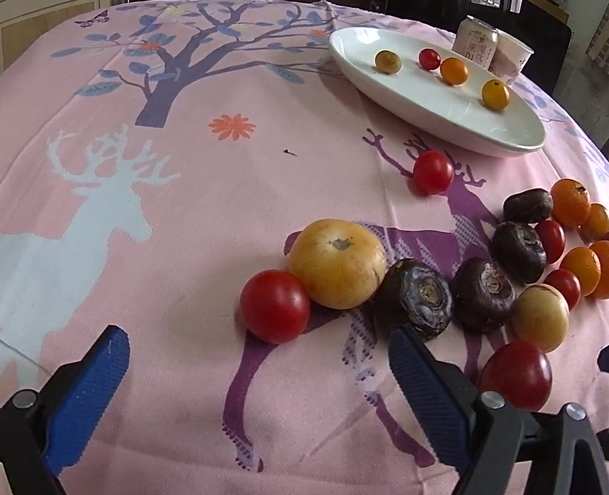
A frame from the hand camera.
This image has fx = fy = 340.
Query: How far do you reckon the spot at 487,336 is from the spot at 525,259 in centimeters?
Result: 5.9
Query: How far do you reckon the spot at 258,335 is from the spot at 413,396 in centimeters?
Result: 6.7
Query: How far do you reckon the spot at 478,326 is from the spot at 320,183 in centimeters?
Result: 12.6
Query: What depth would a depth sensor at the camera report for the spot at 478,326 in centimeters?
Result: 15.8
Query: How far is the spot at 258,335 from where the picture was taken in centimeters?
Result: 13.4
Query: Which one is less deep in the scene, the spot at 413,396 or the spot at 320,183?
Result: spot at 413,396
